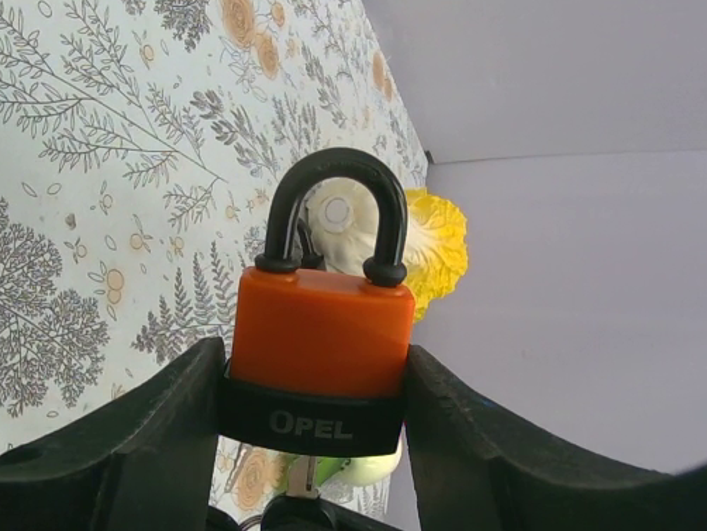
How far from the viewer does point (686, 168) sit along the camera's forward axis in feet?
2.57

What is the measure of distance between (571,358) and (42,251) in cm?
67.5

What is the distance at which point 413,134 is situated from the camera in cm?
77.6

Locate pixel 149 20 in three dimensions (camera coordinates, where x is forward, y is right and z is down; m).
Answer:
(0.280, -0.104, -0.125)

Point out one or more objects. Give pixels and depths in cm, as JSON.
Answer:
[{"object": "orange padlock", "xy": [317, 333], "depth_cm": 12.3}, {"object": "shackle", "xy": [335, 162], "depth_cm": 12.2}]

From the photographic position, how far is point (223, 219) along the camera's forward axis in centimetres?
34.4

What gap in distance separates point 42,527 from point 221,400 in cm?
8.1

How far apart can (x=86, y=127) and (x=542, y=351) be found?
25.80 inches

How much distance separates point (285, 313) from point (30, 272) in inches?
5.85

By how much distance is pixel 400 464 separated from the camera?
73.7cm

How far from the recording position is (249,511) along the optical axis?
379mm

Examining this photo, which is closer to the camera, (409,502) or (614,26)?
(614,26)

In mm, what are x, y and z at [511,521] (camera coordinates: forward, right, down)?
(67, 19, 31)

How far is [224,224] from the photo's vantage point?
1.136 feet

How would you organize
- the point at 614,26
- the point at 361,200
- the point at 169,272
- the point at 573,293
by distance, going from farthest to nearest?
the point at 573,293
the point at 614,26
the point at 361,200
the point at 169,272

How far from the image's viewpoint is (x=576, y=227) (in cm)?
79.9

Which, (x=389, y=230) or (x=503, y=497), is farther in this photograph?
(x=389, y=230)

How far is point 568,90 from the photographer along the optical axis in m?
0.71
